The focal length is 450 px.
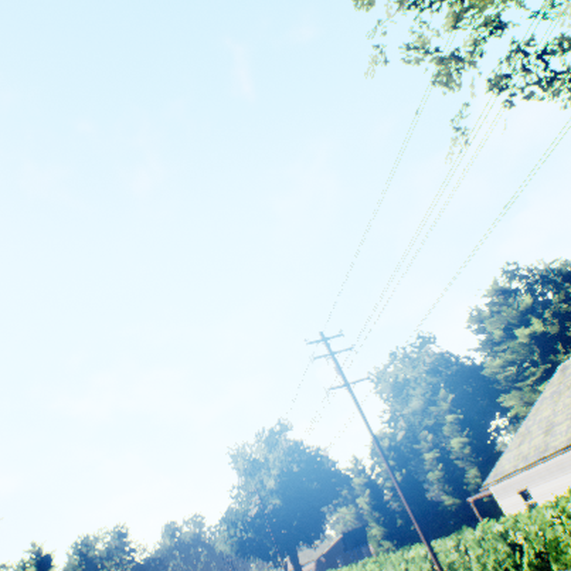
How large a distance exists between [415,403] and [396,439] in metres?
6.93

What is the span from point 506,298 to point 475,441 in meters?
17.7

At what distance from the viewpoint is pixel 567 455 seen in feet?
77.2

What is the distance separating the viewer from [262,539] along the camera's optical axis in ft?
208

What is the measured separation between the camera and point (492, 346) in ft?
195

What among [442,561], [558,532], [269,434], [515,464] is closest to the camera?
[558,532]

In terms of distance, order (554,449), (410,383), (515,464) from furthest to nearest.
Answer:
(410,383) → (515,464) → (554,449)

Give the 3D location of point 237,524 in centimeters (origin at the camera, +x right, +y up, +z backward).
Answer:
(-708, -3495, -6163)

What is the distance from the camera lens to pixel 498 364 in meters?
57.1

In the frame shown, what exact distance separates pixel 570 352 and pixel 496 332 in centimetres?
849

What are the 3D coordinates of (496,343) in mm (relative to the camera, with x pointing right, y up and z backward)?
(25562, -7793, -58850)

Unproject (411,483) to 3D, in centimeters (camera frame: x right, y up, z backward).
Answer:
(1408, -2297, -5134)

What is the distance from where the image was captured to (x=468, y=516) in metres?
50.3

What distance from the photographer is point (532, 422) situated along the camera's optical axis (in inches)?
1105

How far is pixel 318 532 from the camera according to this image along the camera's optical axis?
62118 mm

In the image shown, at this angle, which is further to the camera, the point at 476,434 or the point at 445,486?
the point at 476,434

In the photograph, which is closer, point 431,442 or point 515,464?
point 515,464

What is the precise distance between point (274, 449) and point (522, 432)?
42538 mm

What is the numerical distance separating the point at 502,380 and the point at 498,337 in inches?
215

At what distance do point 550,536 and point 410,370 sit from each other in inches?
2262

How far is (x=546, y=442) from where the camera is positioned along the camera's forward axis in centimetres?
2515

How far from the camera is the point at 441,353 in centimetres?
7289

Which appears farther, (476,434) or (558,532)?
(476,434)
